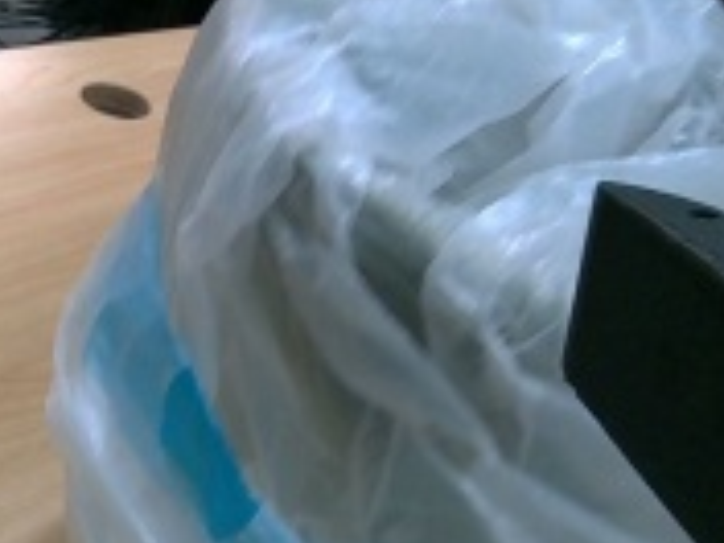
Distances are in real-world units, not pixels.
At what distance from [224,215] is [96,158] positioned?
37.8 centimetres

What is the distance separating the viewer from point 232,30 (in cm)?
20.1

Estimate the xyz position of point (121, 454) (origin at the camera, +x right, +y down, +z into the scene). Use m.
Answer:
(-0.047, 0.036, 0.168)

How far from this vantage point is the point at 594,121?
227 mm

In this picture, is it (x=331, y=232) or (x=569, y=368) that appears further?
(x=331, y=232)

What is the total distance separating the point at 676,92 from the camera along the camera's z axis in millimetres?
246

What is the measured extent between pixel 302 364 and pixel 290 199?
3.0 centimetres

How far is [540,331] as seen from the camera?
0.150m

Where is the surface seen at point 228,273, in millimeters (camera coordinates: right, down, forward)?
(-26, 0, 169)

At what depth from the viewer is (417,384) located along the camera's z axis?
0.157 m

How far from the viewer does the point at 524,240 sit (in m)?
0.158

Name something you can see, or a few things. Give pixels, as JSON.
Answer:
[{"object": "bag", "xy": [462, 178]}]

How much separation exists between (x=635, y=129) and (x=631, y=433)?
148 mm

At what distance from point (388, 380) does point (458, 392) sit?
0.039ft

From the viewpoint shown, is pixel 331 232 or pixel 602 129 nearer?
pixel 331 232

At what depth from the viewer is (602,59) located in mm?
235

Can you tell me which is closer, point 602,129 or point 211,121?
point 211,121

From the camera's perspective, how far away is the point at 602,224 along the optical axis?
108mm
